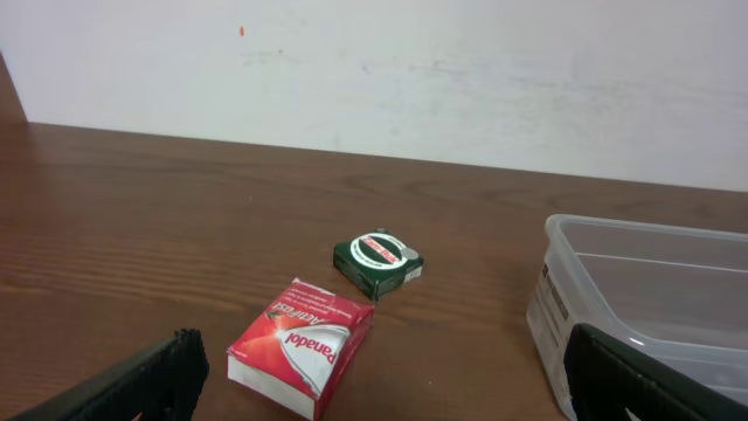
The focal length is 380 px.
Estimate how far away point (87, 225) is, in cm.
39.9
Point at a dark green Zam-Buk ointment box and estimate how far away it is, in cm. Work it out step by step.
Pixel: (375, 261)
Edge pixels: (354, 239), (402, 283)
Apparent size = √((402 - 354)² + (283 - 239)²) = 65 px
Actual size ≈ 6.2 cm
Depth = focal length × actual size / apparent size = 380 × 6.2 / 65 = 36.2 cm
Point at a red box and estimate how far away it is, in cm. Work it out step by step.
Pixel: (292, 352)
Edge pixels: (267, 396), (325, 291)
Apparent size = √((325 - 267)² + (396 - 291)²) = 120 px
Actual size ≈ 8.1 cm
Depth = focal length × actual size / apparent size = 380 × 8.1 / 120 = 25.6 cm
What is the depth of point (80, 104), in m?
0.591
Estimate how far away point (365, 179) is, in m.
0.546
